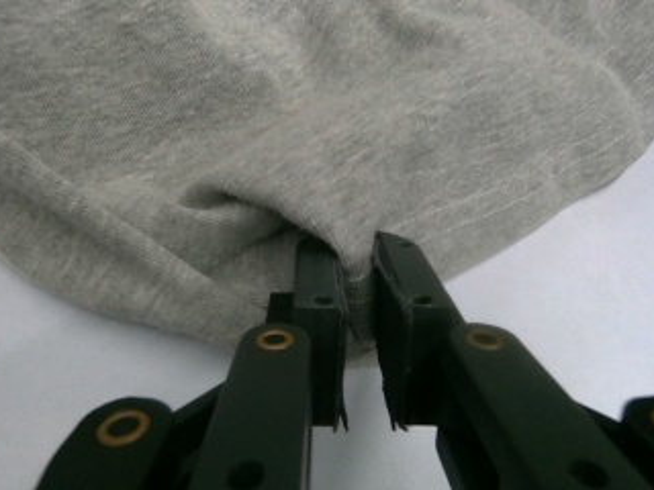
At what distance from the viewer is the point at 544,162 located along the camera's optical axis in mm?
162

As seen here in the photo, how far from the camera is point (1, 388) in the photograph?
10.4cm

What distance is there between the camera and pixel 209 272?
110mm

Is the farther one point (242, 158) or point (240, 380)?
point (242, 158)

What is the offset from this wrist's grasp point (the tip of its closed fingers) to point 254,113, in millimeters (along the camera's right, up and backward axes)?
(-27, 46, -18)

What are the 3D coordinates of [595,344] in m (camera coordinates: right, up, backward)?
(0.085, -0.031, -0.143)

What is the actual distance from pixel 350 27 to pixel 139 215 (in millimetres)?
101

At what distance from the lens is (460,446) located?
7.0 cm

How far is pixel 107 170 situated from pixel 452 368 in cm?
9.5

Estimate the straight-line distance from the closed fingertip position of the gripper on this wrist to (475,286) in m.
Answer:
0.043

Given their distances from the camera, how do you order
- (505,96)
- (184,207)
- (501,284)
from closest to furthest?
1. (184,207)
2. (501,284)
3. (505,96)

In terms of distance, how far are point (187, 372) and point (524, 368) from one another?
6.9cm

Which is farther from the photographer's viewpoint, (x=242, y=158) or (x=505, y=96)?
(x=505, y=96)

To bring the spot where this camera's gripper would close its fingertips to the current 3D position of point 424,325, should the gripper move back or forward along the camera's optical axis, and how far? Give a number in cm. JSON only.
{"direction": "back", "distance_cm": 3.7}

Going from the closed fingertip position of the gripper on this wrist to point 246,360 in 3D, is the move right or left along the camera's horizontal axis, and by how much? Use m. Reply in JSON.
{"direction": "left", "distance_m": 0.018}

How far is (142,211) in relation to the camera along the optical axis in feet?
0.332

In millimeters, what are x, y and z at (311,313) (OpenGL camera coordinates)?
(-3, -12, -78)

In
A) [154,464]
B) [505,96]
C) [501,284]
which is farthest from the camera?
[505,96]

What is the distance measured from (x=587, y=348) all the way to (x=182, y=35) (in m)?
0.153

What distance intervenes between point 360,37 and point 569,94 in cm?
8.5

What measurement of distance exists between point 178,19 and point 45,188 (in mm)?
61

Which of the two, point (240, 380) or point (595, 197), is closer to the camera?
point (240, 380)

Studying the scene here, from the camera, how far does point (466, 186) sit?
0.464ft

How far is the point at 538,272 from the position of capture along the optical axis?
14.6 centimetres

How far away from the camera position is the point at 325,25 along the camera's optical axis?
151mm

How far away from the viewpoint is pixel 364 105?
0.135 meters

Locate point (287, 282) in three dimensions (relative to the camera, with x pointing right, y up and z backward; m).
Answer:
(-0.010, -0.009, -0.111)
